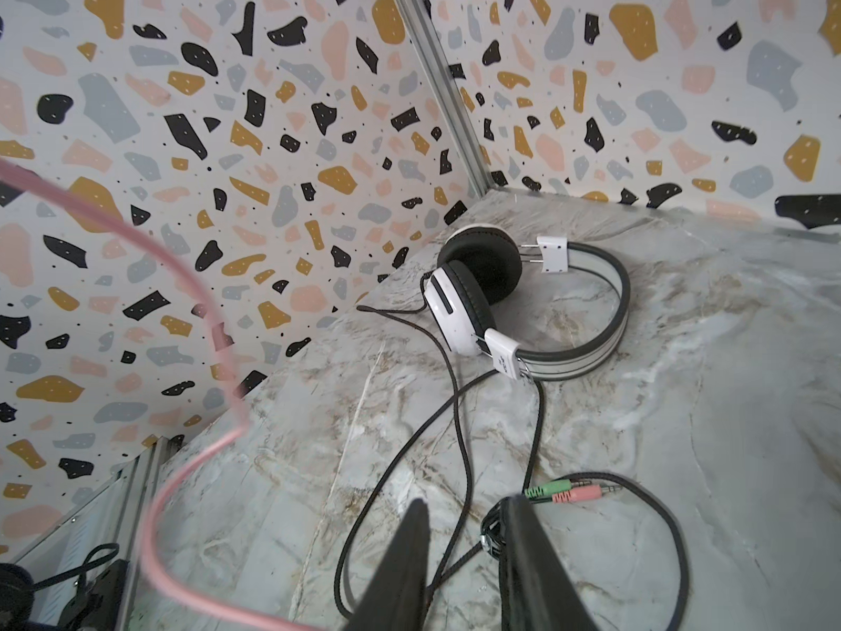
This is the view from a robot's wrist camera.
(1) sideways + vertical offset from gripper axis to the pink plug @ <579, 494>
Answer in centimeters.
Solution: 8 centimeters right, 14 centimeters down
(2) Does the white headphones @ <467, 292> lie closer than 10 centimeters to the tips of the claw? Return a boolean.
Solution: False
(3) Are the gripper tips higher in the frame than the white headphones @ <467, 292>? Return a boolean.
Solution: False
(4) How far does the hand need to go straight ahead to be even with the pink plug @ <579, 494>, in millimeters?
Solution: 110 millimeters
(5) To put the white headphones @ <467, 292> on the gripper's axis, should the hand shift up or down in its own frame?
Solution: Down
